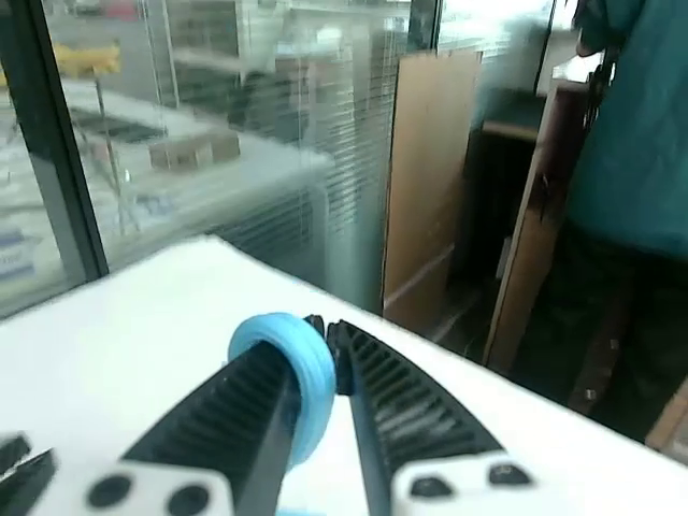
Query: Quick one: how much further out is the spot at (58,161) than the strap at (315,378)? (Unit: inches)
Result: 22.3 inches
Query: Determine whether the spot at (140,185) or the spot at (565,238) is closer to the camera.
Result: the spot at (140,185)
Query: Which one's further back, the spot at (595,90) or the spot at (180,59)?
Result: the spot at (595,90)
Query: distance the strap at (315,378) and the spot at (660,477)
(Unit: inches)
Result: 20.1 inches
